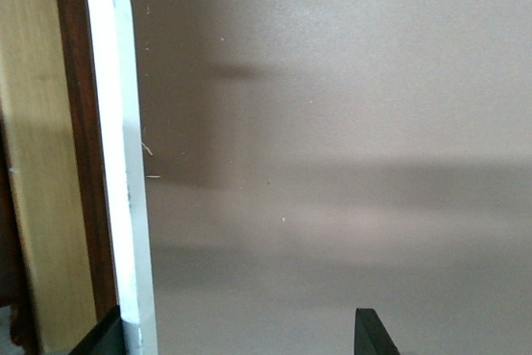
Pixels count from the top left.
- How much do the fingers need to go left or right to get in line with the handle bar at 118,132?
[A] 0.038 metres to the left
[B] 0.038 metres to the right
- [A] 0.038 metres to the left
